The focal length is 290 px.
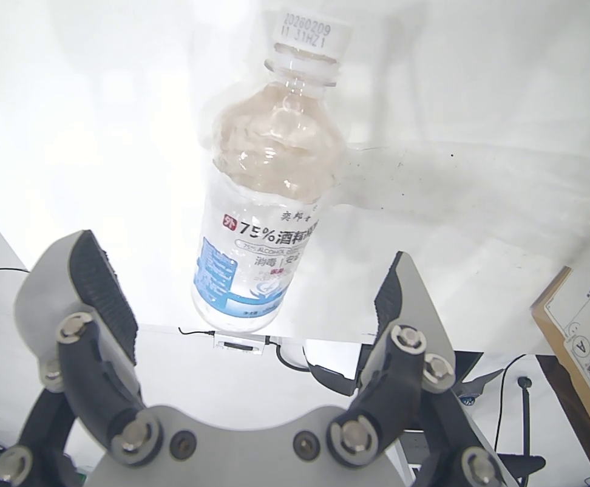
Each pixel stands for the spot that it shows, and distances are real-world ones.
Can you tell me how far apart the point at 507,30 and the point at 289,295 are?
0.718 ft

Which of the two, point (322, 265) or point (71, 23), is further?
point (322, 265)

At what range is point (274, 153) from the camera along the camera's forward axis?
0.412 feet

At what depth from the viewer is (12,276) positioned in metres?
1.173

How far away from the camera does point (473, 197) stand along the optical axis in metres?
0.198

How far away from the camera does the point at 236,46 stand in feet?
0.454

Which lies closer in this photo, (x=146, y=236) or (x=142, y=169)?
(x=142, y=169)

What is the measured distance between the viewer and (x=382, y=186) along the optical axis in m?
0.193

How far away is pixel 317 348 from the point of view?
2.865ft

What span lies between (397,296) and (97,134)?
0.628 ft

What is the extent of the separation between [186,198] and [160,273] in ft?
0.298

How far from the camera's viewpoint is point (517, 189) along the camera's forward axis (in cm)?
19.4

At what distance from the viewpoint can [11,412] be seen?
233.6 centimetres

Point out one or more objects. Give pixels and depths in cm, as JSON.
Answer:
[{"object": "tabletop", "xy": [51, 39], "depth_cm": 12.9}, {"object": "bottle", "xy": [271, 186], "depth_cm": 12.8}]

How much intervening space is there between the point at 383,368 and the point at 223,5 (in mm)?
162

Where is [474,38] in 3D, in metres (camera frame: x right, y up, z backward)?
(0.084, 0.095, -0.140)

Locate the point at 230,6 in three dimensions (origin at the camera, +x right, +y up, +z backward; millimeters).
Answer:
(-29, 111, -127)

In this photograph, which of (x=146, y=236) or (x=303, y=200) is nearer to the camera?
(x=303, y=200)
